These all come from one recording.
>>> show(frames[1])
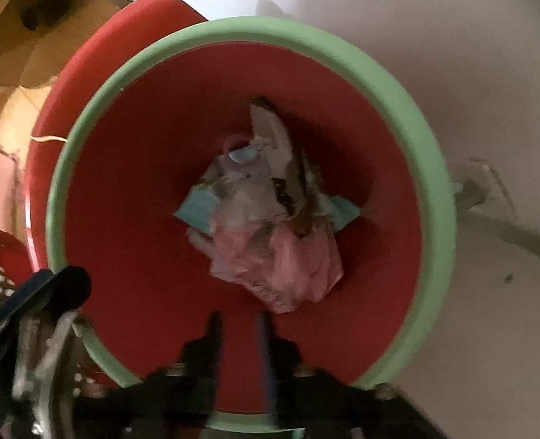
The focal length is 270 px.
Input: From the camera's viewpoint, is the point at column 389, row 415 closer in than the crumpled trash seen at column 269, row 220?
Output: yes
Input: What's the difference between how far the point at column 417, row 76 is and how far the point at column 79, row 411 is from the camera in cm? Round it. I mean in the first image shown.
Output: around 14 centimetres
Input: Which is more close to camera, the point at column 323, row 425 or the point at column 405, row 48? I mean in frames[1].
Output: the point at column 323, row 425
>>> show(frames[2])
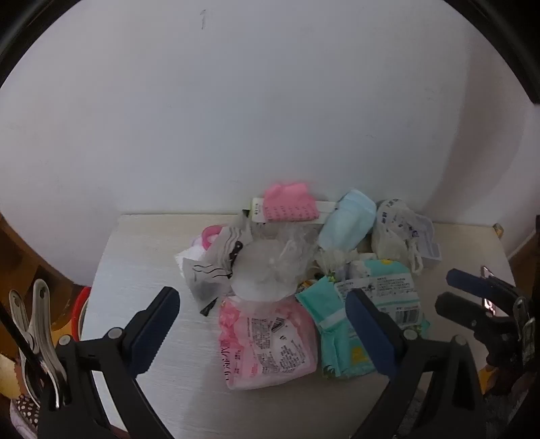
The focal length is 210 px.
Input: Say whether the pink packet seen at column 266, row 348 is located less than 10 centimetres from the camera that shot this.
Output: no
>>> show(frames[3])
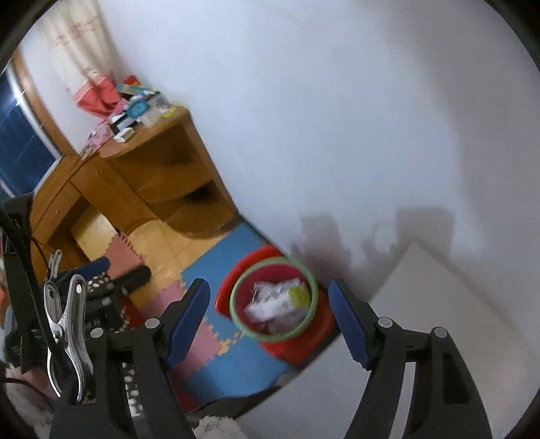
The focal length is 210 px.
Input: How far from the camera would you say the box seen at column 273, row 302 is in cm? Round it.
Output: around 56 centimetres
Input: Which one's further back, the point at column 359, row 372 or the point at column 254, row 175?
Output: the point at column 254, row 175
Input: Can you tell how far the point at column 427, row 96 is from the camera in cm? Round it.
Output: around 14 centimetres
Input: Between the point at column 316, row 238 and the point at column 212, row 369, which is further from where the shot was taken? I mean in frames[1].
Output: the point at column 316, row 238
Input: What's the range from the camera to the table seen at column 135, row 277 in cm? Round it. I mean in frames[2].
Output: around 26 centimetres
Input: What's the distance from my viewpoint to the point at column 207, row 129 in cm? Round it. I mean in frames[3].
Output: around 68 centimetres
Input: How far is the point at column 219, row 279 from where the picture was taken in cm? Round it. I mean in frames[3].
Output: around 115 centimetres
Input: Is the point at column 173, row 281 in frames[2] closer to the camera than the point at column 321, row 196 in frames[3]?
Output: yes
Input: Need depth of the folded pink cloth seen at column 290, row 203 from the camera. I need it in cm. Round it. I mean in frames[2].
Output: around 30 centimetres
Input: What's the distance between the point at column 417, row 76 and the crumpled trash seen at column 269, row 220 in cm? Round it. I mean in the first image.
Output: around 21 centimetres
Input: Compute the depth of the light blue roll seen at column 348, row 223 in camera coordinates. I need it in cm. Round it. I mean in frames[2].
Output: around 28 centimetres
